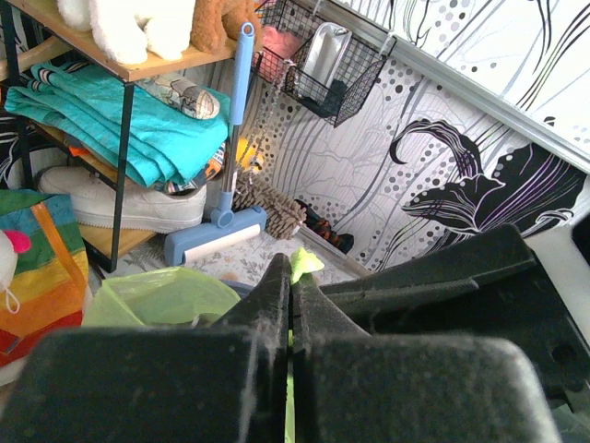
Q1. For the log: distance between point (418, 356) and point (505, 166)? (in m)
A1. 0.786 meters

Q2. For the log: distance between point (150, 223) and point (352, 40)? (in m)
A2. 0.530 meters

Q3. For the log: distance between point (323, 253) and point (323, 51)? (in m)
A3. 0.455 meters

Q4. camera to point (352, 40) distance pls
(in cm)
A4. 70.6 centimeters

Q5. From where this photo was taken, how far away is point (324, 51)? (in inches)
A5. 24.3 inches

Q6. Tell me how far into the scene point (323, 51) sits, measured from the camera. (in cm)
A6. 62.0 centimeters

